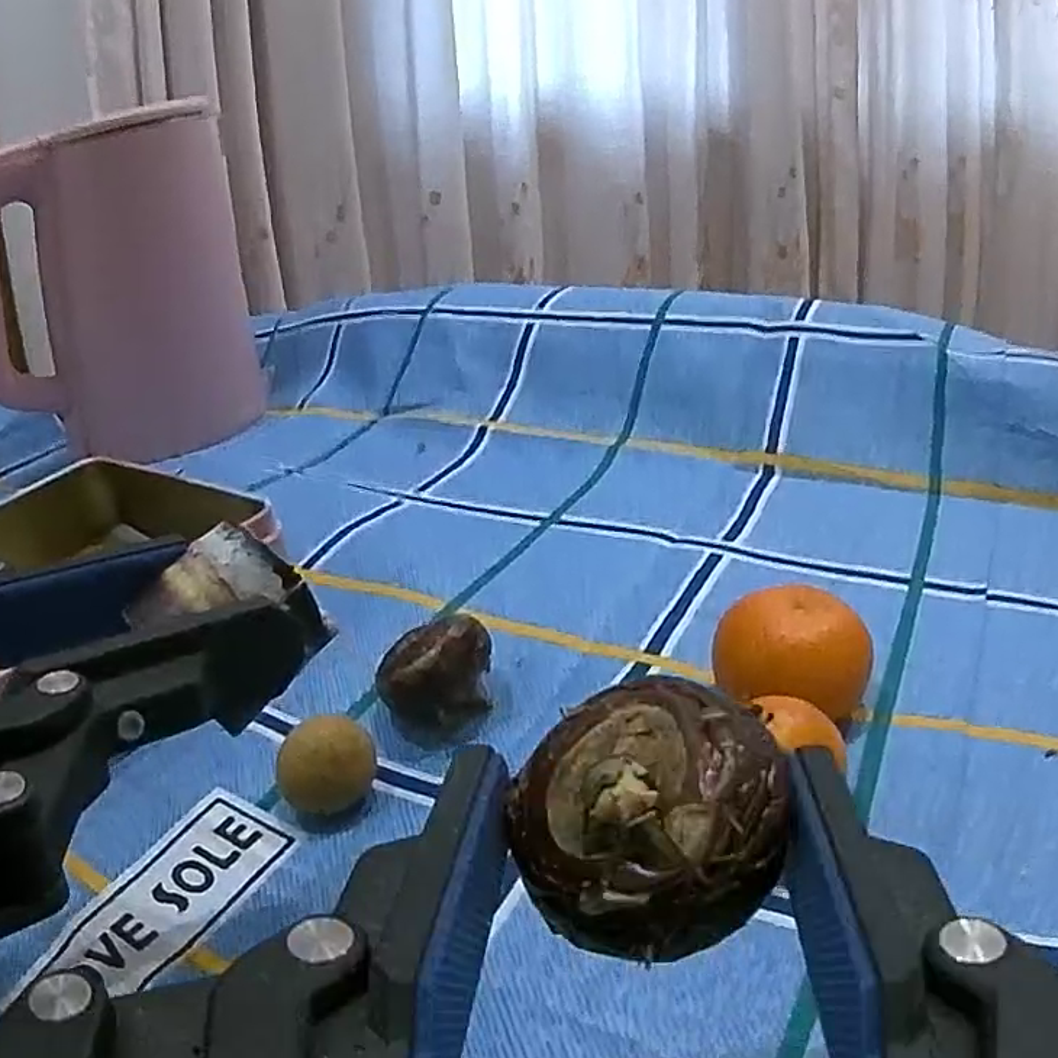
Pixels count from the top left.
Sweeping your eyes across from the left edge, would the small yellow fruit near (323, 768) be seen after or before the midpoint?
before

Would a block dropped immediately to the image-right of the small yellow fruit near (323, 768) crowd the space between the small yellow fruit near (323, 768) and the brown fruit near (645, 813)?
yes

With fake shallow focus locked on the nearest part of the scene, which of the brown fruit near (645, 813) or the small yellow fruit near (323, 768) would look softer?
the small yellow fruit

